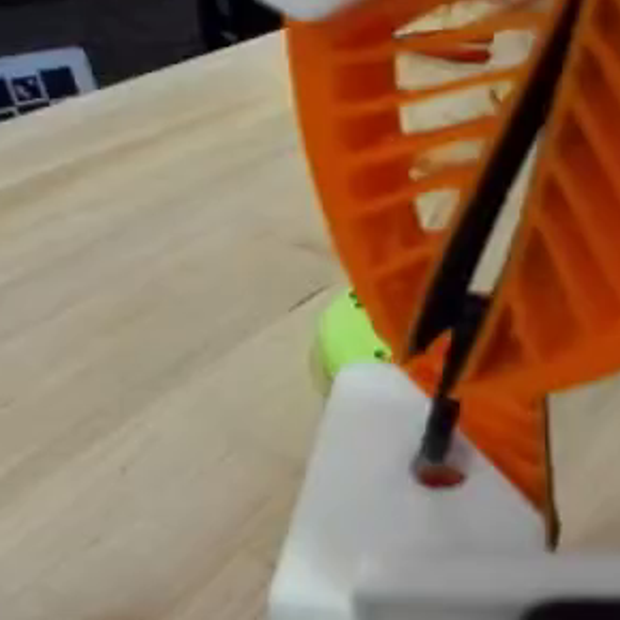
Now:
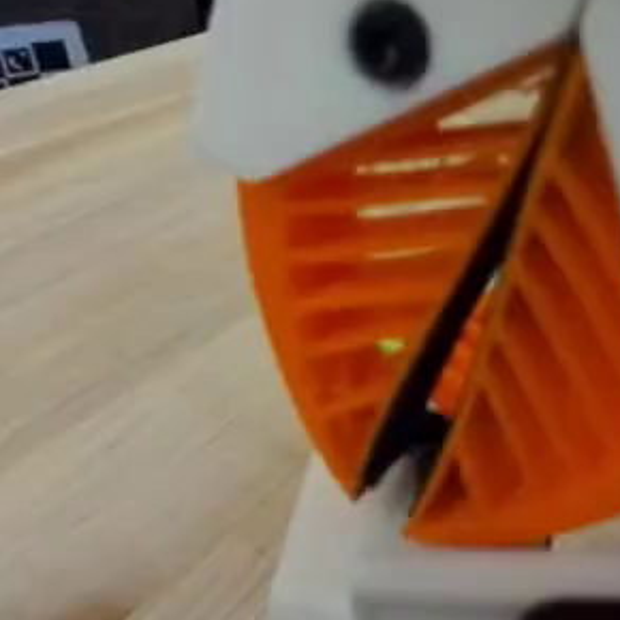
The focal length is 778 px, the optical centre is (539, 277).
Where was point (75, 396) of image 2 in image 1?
[87, 420]
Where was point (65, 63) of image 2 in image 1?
[72, 89]
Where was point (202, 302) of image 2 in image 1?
[208, 322]
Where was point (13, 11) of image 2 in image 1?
[20, 40]
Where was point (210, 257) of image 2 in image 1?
[216, 277]
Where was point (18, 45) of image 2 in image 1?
[26, 74]
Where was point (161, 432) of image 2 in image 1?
[171, 453]
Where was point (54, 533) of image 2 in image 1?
[68, 556]
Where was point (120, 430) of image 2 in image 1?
[131, 452]
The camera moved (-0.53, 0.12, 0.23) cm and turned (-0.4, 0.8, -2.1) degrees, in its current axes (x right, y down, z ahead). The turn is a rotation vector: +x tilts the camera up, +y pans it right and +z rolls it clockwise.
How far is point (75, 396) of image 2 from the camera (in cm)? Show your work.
Match in image 1: (87, 420)
Lens distortion: small
Corrected for the turn = (87, 420) rotated by (0.4, -0.8, 2.1) degrees = (68, 399)
Shift in x = 68 - 75 = -7 px, too small to triangulate
Depth ~ 35.2 cm
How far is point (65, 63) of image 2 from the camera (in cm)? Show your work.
Match in image 1: (72, 89)
Lens distortion: small
Corrected for the turn = (72, 89) rotated by (0.4, -0.8, 2.1) degrees = (64, 64)
Shift in x = 64 - 65 = -1 px, too small to triangulate
Depth ~ 140.7 cm
